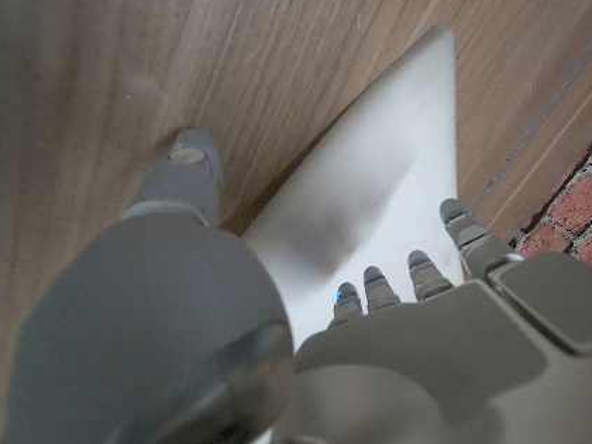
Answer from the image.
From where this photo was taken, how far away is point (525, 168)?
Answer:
Around 14.7 inches.
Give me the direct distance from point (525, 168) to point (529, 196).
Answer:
Around 4.2 inches.
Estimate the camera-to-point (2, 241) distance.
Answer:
Around 5.4 inches.
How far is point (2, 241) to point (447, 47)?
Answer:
Around 9.1 inches.
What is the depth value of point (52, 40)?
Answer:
Around 4.4 inches.
